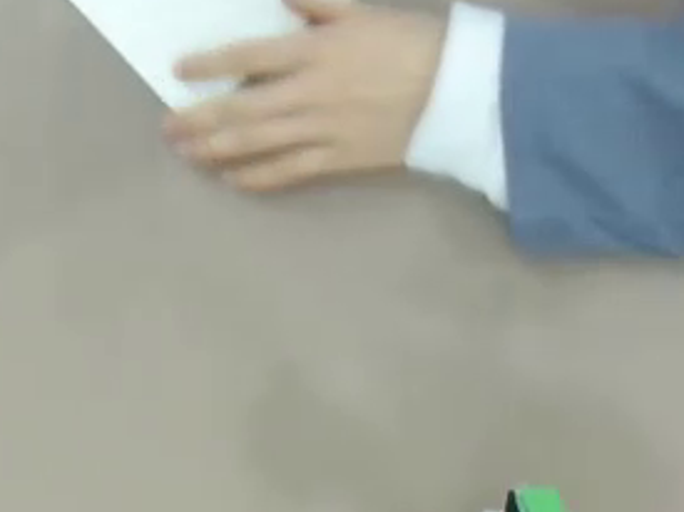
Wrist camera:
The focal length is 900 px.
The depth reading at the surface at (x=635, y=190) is 39.6cm.
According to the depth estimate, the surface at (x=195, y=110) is 43.8cm from the camera.
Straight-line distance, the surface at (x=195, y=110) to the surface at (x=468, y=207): 14.3cm.
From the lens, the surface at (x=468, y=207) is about 44.5cm away.
